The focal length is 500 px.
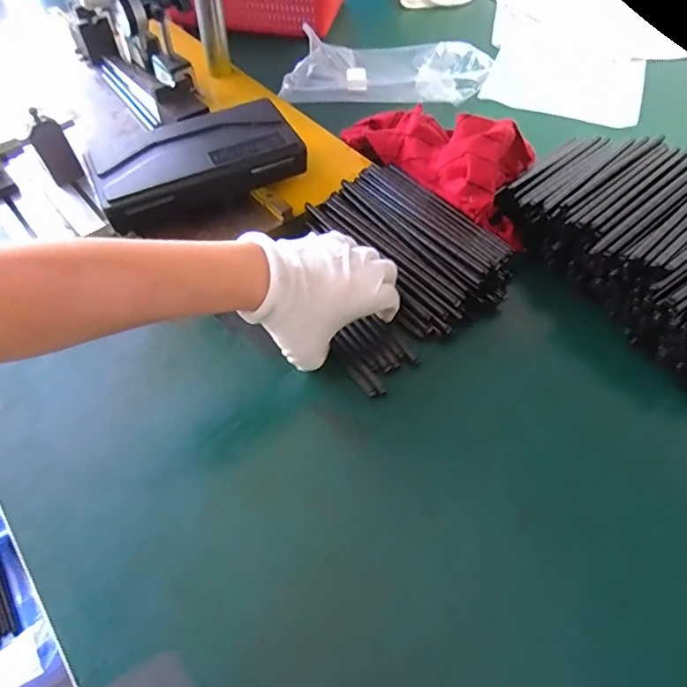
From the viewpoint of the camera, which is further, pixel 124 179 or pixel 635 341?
pixel 124 179

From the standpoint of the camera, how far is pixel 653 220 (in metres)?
0.417

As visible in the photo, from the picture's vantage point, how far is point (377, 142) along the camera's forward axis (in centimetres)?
54.1

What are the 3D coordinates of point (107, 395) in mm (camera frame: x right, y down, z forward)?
(-188, 41, 400)

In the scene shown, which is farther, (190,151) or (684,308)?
(190,151)

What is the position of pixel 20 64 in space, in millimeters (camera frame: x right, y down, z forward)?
(-460, -397, 715)

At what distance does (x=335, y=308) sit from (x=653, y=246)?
0.259m

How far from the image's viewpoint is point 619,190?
0.451 metres

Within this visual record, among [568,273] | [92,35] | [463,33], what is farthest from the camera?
[463,33]

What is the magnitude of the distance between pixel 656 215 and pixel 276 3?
1.833ft

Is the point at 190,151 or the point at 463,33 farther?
the point at 463,33

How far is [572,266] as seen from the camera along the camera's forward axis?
0.450m

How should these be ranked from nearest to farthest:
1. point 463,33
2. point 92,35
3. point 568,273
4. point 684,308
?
point 684,308, point 568,273, point 92,35, point 463,33

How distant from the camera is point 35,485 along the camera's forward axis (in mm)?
359

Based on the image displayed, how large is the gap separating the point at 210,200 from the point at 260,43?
430 mm

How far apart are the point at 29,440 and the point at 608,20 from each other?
0.975 meters

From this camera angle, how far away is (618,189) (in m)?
0.452

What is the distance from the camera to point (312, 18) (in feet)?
2.301

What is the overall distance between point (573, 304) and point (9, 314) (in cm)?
46.5

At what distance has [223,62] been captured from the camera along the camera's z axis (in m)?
0.638

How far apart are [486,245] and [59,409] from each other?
1.251 feet

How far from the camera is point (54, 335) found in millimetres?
278

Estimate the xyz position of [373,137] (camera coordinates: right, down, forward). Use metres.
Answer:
(0.032, -0.223, 0.543)
